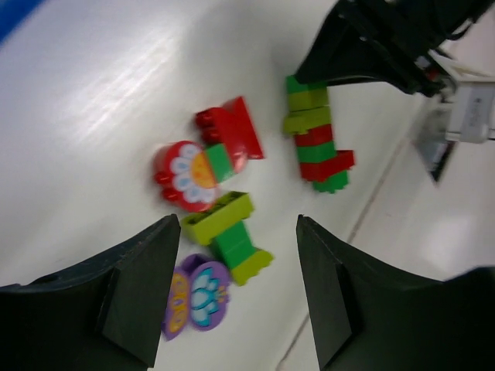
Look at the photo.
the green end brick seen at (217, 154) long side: 3.2 centimeters
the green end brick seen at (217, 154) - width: 1.8 centimeters
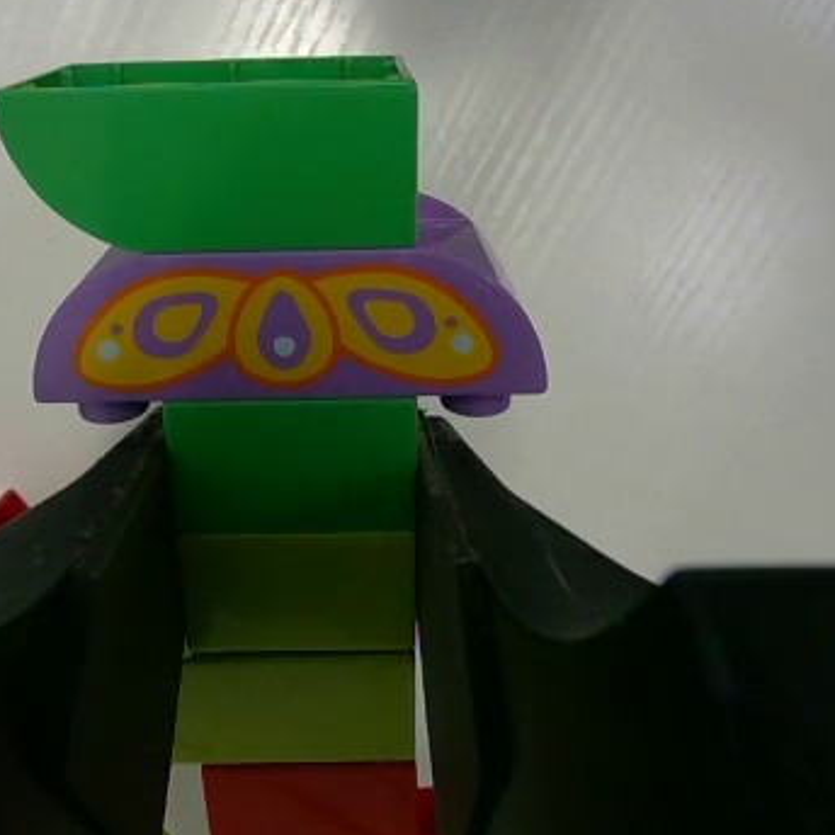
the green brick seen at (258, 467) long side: 3.1 centimeters
